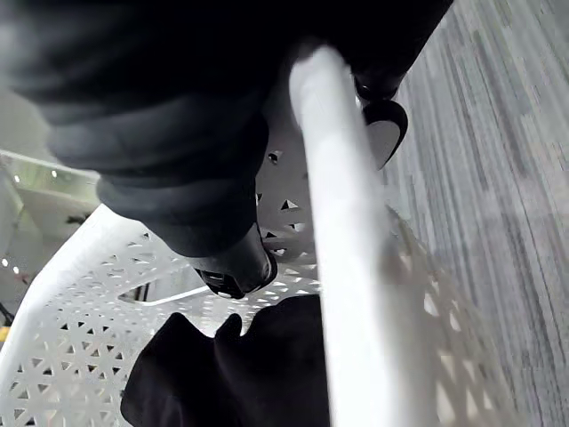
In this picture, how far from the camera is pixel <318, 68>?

Its depth is about 2.1 in.

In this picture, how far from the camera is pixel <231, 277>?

Its depth is about 4.2 in.

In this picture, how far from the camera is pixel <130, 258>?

Its depth is about 6.1 in.

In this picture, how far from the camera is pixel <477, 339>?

Its depth is about 2.9 in.

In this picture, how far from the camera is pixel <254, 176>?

Its depth is about 2.6 in.

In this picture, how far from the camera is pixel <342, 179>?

Its depth is about 1.9 in.

